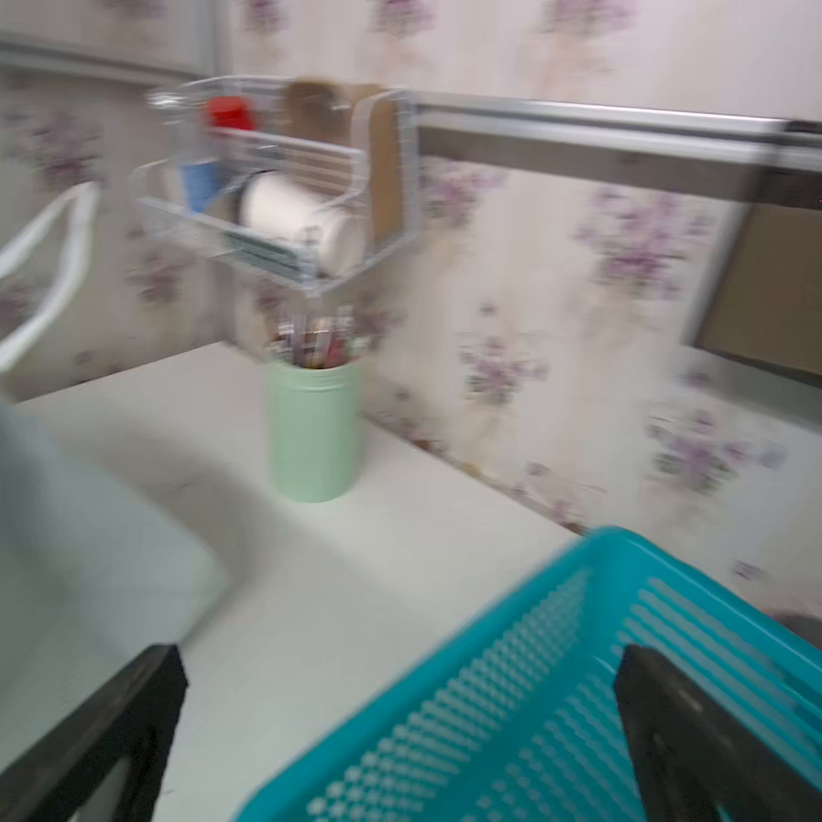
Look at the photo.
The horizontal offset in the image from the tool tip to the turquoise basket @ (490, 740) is 6.9 cm to the right.
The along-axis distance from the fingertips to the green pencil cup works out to 35.3 cm.
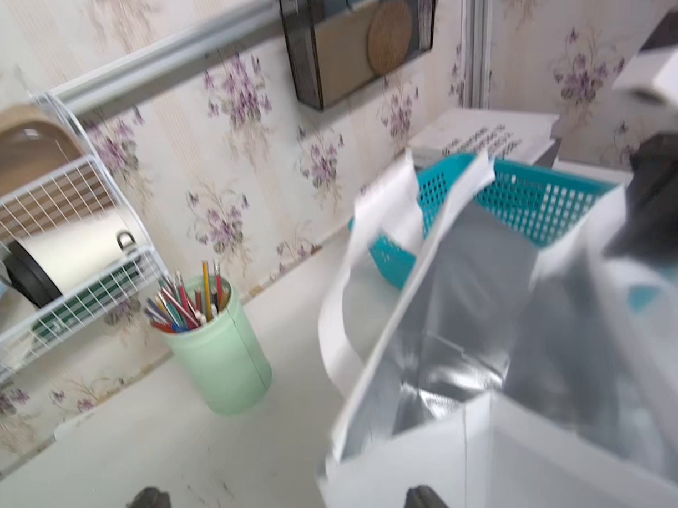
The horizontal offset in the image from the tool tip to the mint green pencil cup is 8.7 cm to the left.
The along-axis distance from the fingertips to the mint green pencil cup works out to 30.7 cm.
